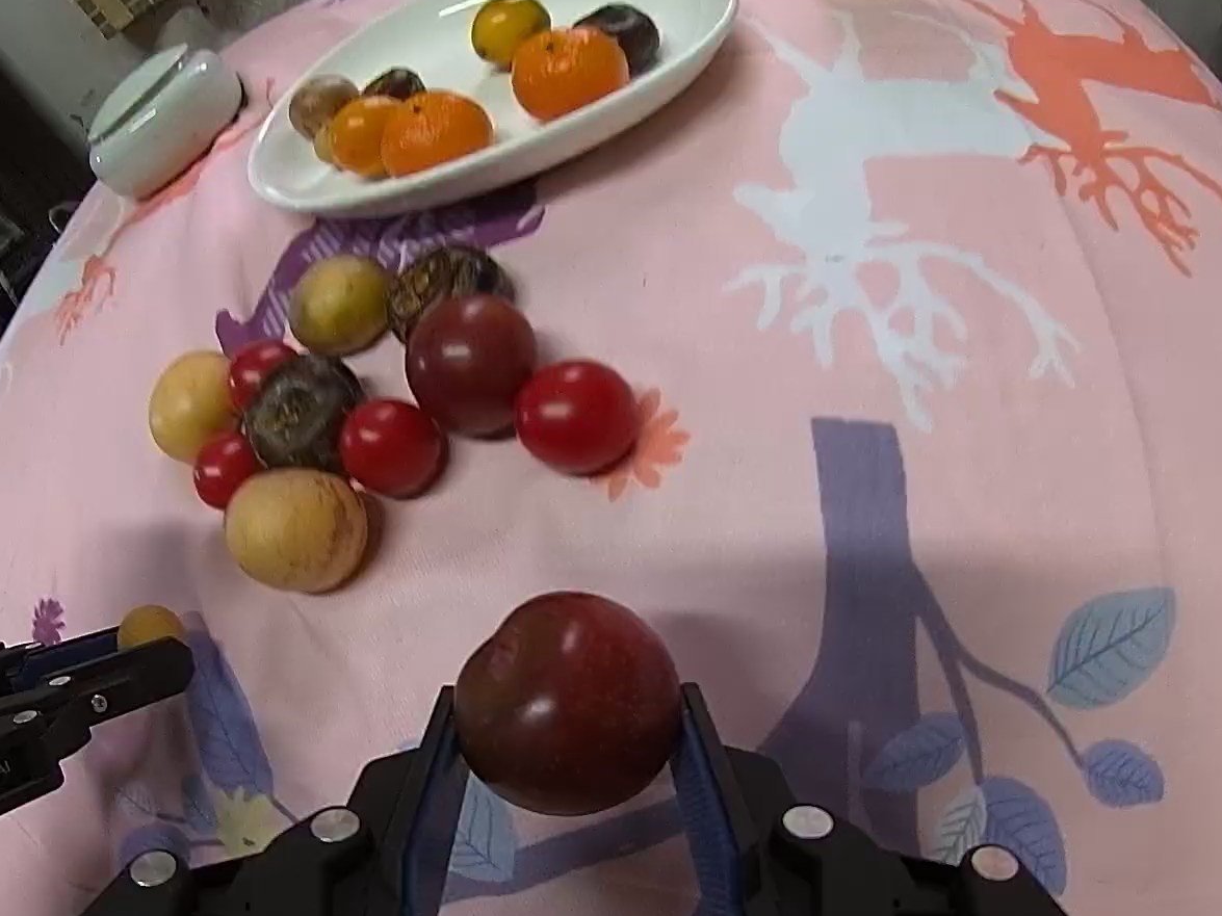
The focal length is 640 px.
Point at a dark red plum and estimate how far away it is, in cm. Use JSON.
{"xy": [568, 714], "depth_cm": 9.3}
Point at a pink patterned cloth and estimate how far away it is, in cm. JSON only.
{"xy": [1049, 404], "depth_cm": 13.7}
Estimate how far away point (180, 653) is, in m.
0.173
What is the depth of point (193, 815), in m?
0.178
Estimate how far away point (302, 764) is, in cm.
17.2
